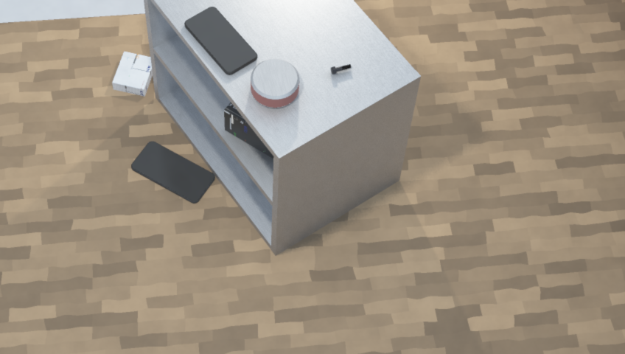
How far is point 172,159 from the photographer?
252.1cm

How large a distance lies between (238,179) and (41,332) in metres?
0.489

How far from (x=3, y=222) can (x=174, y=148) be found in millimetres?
371

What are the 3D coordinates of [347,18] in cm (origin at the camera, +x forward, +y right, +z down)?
(226.3, 6.4, -28.9)

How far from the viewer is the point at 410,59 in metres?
2.680

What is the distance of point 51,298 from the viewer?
7.764 feet

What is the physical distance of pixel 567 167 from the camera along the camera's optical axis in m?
2.560

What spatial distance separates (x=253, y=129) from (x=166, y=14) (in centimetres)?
28.7

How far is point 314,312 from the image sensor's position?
2375 mm

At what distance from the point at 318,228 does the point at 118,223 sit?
1.299ft

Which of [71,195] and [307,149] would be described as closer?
[307,149]

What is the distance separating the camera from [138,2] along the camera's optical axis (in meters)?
3.562

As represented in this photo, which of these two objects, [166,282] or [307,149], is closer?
[307,149]

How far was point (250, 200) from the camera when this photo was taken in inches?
97.31

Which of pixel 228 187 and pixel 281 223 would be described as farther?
pixel 228 187

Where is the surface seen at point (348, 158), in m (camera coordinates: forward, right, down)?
(2.287, 0.067, -0.035)

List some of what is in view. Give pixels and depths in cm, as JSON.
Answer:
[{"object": "phone", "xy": [173, 172], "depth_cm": 250.6}, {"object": "can", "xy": [275, 82], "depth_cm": 214.3}]

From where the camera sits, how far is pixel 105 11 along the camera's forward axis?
11.620ft
